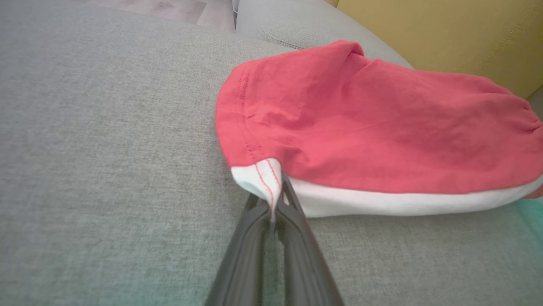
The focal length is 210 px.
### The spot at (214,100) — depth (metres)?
About 0.154 m from the camera.

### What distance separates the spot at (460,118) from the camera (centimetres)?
15.5 cm.

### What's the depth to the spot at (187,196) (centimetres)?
It's 10.1 cm away.

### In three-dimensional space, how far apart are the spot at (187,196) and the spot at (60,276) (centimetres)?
Around 5.3 cm, point to point.

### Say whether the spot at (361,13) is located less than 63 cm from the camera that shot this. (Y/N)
N

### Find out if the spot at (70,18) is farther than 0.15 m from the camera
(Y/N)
Y

